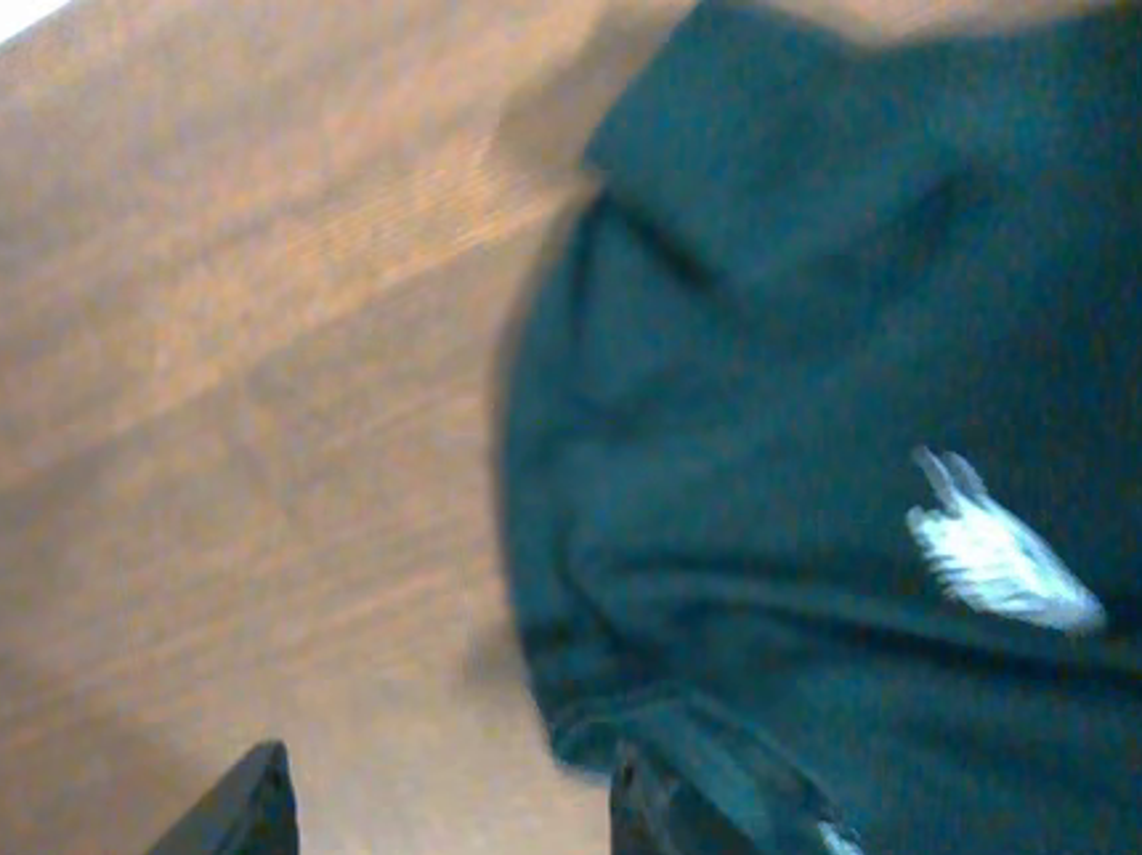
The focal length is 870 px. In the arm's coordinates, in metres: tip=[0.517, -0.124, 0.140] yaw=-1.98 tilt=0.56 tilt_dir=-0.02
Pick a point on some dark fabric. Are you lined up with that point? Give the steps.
Dark fabric: at (944, 242)
Spot straight below the gripper: (578, 635)
Offset right in the picture ≈ 0.093 m
Offset up in the picture ≈ 0.102 m
Picture right, in the arm's axes = (cos(yaw), sin(yaw)) = (cos(-1.98), sin(-1.98)) = (-0.398, -0.917)
Picture up, in the arm's axes = (-sin(yaw), cos(yaw)) = (0.917, -0.398)
Move = offset right × picture right + offset up × picture up = 0.093 × (-0.398, -0.917) + 0.102 × (0.917, -0.398) = (0.057, -0.126) m
Goal = tip + move = (0.517, -0.124) + (0.057, -0.126) = (0.574, -0.250) m
Length of the move = √(0.057² + (-0.126)²) = 0.138 m
Lined up (within 0.02 m)? 0.138 ≥ 0.02, so no
